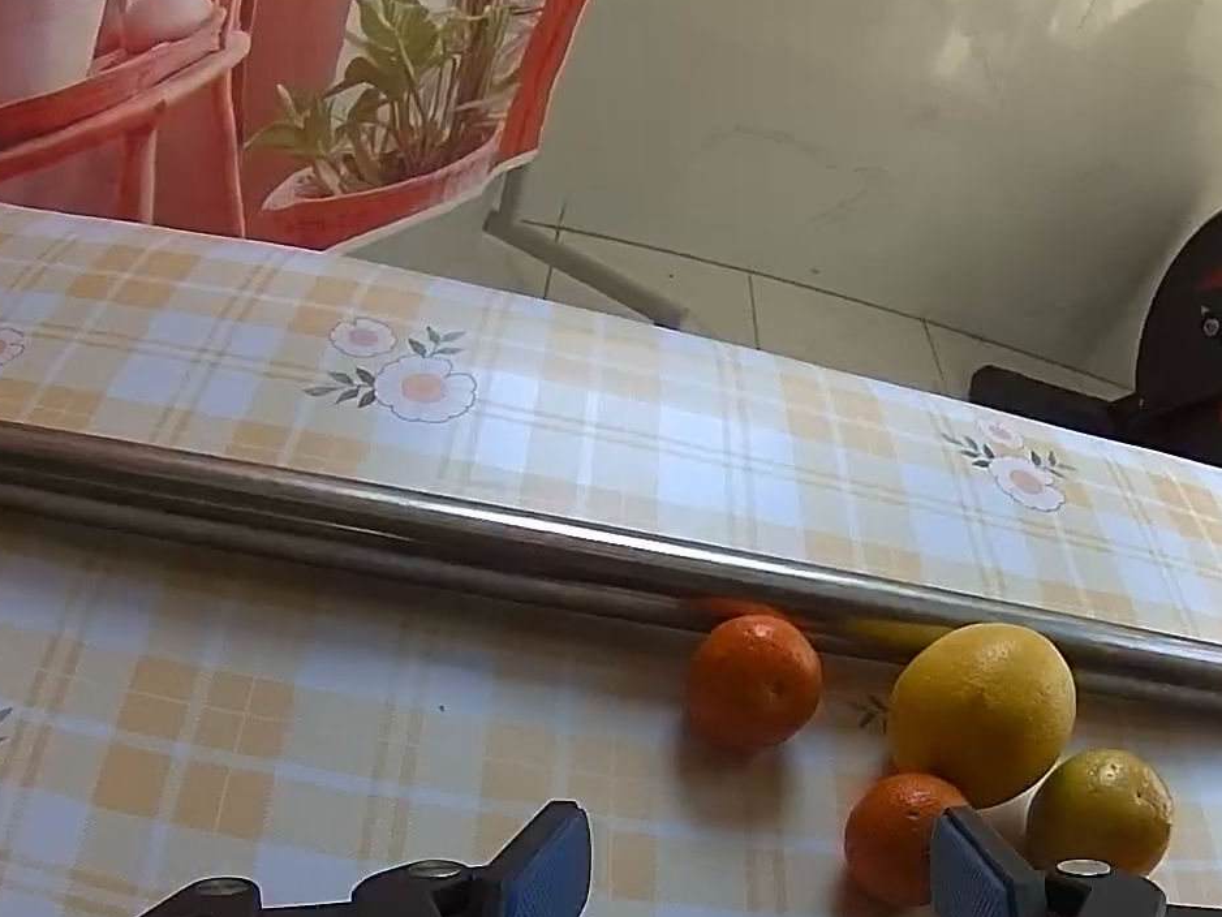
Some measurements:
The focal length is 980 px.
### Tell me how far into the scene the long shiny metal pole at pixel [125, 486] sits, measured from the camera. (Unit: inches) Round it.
10 in

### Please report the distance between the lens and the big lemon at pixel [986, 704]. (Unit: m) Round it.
0.27 m

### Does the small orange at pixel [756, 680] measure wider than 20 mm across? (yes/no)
yes

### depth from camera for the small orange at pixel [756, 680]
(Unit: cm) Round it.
27 cm

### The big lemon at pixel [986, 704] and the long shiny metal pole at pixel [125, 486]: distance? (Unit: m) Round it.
0.26 m

